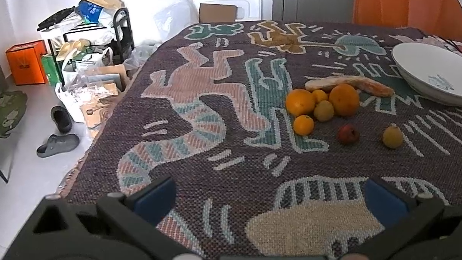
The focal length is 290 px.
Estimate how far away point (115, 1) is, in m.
1.604
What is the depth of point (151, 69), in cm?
47.0
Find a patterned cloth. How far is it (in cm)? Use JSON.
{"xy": [203, 116], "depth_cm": 36.3}
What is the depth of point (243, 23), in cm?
65.8
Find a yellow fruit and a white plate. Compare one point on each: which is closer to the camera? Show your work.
Yellow fruit: pixel (299, 100), depth ≈ 36.0 cm
White plate: pixel (440, 74), depth ≈ 48.6 cm
Depths: 36.0 < 48.6
Answer: yellow fruit
